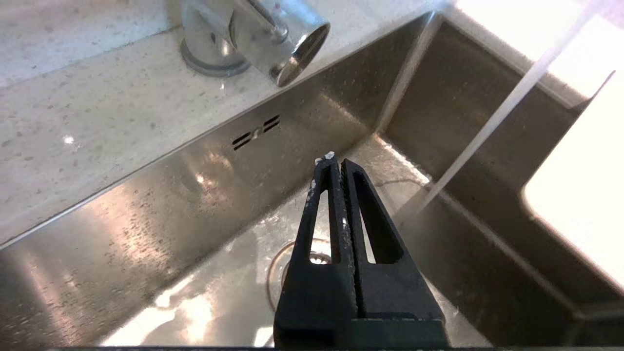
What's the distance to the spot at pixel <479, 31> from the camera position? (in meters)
0.352 m
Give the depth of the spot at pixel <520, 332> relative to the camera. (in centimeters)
39.6 cm
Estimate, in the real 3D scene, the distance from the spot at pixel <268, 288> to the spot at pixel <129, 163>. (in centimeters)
22.7 cm
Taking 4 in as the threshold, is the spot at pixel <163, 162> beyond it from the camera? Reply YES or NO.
YES
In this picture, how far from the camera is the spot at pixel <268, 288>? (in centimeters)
37.2 cm
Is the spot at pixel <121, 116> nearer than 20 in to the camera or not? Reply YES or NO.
YES
